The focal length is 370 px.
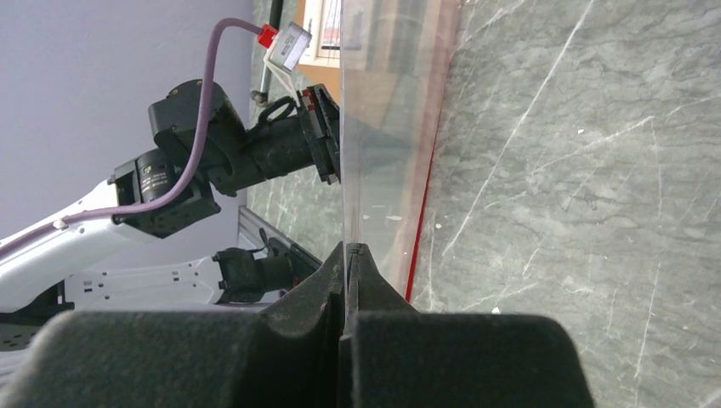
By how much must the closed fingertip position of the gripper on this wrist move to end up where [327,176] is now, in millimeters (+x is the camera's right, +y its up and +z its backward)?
(-34, 45, -223)

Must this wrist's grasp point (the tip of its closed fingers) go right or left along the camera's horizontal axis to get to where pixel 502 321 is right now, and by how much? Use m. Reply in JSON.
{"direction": "right", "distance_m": 0.018}

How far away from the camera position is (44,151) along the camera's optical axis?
0.66 metres

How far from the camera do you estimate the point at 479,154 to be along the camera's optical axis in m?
0.36

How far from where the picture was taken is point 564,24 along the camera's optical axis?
0.29m

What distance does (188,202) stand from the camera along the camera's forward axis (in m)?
0.35

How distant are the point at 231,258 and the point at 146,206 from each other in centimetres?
28.3

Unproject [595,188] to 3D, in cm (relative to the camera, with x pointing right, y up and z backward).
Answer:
(17.6, 1.1, -28.2)

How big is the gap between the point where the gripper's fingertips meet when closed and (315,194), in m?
0.48

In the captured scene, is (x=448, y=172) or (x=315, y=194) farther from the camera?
(x=315, y=194)

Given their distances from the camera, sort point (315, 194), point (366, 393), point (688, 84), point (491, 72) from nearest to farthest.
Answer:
point (366, 393), point (688, 84), point (491, 72), point (315, 194)

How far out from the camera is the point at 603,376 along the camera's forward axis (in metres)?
0.28

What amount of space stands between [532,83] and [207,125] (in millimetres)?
278

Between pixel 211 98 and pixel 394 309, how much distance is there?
285mm

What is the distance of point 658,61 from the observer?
0.808ft

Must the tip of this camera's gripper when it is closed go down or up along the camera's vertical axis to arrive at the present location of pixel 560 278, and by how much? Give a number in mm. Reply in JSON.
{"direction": "down", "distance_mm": 45}

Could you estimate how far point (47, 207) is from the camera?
0.68 metres

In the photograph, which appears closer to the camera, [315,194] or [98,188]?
[98,188]

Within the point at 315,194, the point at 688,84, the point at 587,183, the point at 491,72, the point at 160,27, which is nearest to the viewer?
the point at 688,84

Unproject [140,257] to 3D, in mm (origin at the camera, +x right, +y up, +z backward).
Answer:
(-498, -122, -805)

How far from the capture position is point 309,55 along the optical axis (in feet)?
1.98

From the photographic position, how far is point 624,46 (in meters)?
0.26

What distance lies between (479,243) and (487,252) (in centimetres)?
1.2

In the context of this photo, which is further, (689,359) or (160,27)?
(160,27)

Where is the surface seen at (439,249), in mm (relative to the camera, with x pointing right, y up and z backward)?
(81, -52, -410)

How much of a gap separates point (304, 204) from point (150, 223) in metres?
0.31

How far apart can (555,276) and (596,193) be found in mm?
77
